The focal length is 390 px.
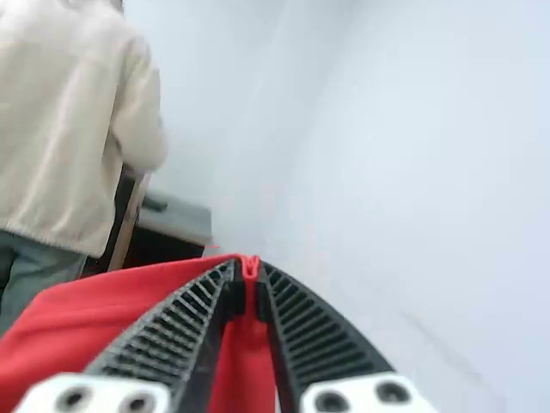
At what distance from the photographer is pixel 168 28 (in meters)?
0.893

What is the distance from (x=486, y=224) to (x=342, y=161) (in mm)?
256

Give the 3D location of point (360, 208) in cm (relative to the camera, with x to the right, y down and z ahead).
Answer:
(11.0, 0.9, 47.8)

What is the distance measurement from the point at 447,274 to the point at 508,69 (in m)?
0.185

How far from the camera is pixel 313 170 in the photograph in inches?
24.49

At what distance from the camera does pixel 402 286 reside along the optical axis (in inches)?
14.94

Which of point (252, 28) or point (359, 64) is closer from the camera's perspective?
point (359, 64)

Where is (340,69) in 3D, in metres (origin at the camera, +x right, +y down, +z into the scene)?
(0.114, -0.215, 0.638)

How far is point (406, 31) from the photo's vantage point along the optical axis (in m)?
0.496

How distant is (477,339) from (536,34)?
0.251 m

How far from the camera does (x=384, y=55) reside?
1.729 feet

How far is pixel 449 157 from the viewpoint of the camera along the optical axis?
372 millimetres

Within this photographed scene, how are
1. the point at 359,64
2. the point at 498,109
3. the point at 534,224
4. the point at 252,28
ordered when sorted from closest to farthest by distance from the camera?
the point at 534,224 < the point at 498,109 < the point at 359,64 < the point at 252,28

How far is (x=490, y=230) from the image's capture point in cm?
31.1

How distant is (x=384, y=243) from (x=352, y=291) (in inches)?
2.71

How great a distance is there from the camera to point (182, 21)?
2.924 ft

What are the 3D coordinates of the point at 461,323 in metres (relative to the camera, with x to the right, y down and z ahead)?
(0.150, 0.097, 0.311)

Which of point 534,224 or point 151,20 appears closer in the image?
point 534,224

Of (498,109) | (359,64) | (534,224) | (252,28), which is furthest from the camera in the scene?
(252,28)

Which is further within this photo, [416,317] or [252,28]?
[252,28]

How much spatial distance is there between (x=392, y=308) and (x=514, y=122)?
0.646 ft

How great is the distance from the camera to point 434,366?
0.321 meters

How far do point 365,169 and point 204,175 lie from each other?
0.535 metres
